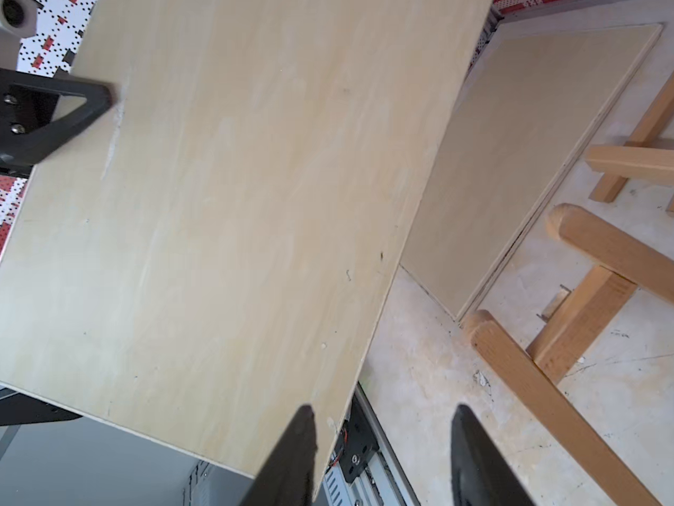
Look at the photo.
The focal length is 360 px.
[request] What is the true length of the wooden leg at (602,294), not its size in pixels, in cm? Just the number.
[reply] 6
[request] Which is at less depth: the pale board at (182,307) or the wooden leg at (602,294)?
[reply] wooden leg
